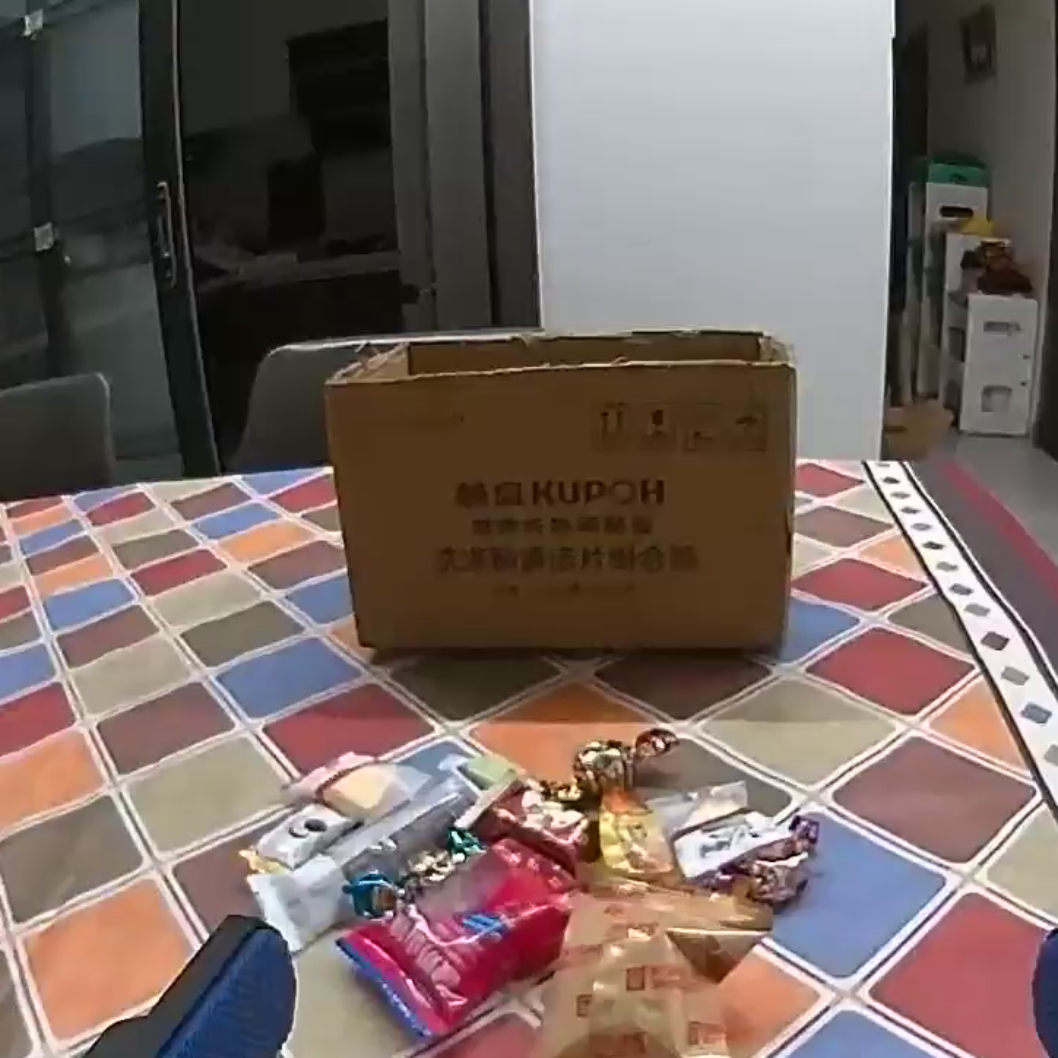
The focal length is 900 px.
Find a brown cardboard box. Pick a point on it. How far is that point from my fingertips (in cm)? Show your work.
Where the fingertips would meet: at (671, 901), depth ≈ 12.9 cm
Brown cardboard box: at (532, 487), depth ≈ 42.6 cm
Ahead = object depth − fingertip depth = 42.6 − 12.9 = 29.7 cm
Right of the fingertips ≈ -6.4 cm
Down from the fingertips ≈ -11.6 cm
Straight-line distance = √(ahead² + right² + down²) = √(29.7² + (-6.4)² + (-11.6)²) = 32.5 cm
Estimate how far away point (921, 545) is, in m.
0.604
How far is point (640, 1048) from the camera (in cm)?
23.5
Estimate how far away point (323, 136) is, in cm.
172.1
